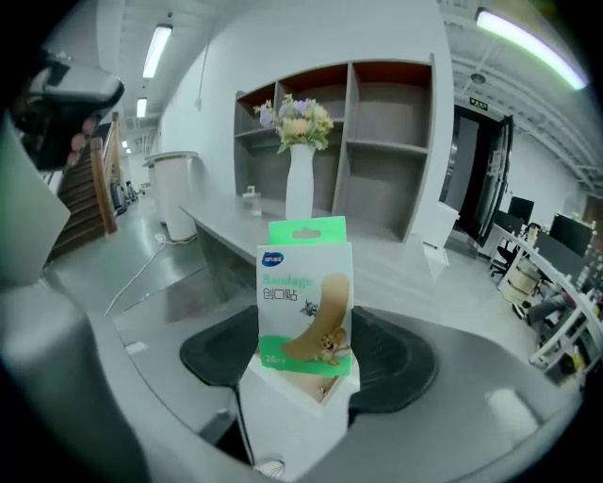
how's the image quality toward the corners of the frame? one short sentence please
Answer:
the corners fade to black and the view is warped like a fisheye lens.
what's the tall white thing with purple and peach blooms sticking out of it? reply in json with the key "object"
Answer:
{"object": "flower vase"}
Estimate depth: point column 259, row 212. In mm, please.
Answer:
About 509 mm.
Estimate how far from the lens the box @ column 304, row 300 is. In mm, please.
Answer:
Its depth is about 87 mm.
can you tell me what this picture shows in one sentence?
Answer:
a gripper's dark pads are around a green and white box of bandages in an office-like room, with a vase of flowers on a table and empty shelves behind it.
How far away does point column 249, row 296 sit from the point where this was shot, in mm?
Answer:
About 964 mm.
